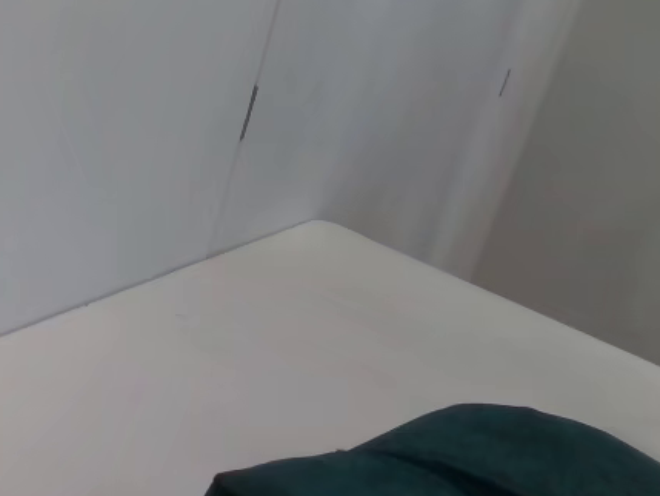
(1) Which has the lower depth value, the spot at pixel (x=102, y=398) or the spot at pixel (x=639, y=321)? Return JSON.
Solution: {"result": "spot at pixel (x=102, y=398)"}
(2) Camera distance of the spot at pixel (x=213, y=30)? (in centimeters) Return JSON.
Solution: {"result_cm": 60.5}
(3) What's the distance from my viewpoint to the spot at pixel (x=291, y=0)? (in centimeters) Return JSON.
Solution: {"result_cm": 67.9}
(4) How far off is the spot at pixel (x=600, y=353) from the spot at pixel (x=102, y=398)? (in centimeters) Return JSON.
Solution: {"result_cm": 51.7}
(5) Check if the spot at pixel (x=600, y=353) is closer to camera than the spot at pixel (x=431, y=362). Return JSON.
Solution: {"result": false}
(6) Does the spot at pixel (x=610, y=287) sit beyond the 300 centimeters mark from the camera? Return JSON.
Solution: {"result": false}
